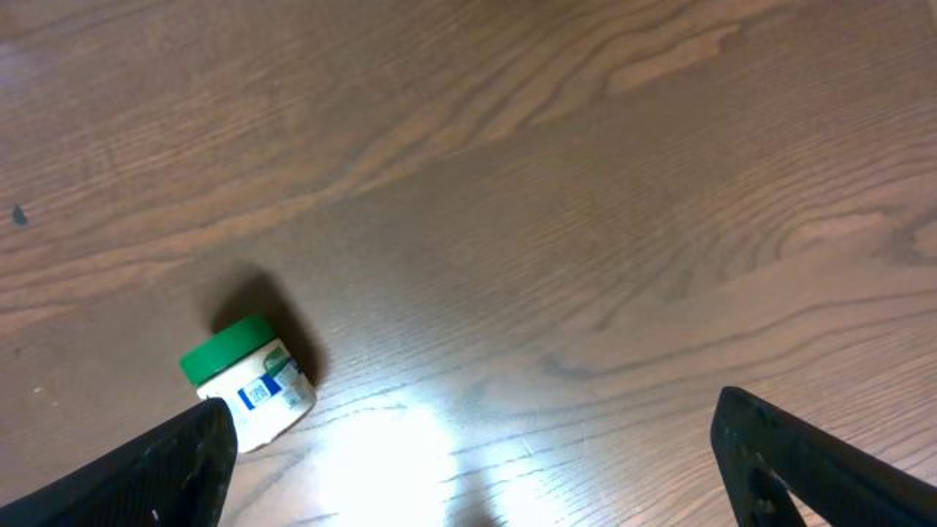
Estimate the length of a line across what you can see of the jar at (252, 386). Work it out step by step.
Real size ≈ 8.1 cm
Endpoints: (216, 335), (283, 430)
Size in the image = √((283 − 216)² + (430 − 335)²) = 116 px
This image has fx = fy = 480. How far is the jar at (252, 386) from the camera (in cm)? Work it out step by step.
Depth = focal length × real size / size in the image = 480 × 8.1 / 116 = 33.5 cm
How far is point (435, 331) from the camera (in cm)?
39.5
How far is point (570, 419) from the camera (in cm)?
40.5
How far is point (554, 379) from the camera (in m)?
0.40
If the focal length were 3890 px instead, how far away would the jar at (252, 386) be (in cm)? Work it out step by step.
Depth = focal length × real size / size in the image = 3890 × 8.1 / 116 = 271.6 cm
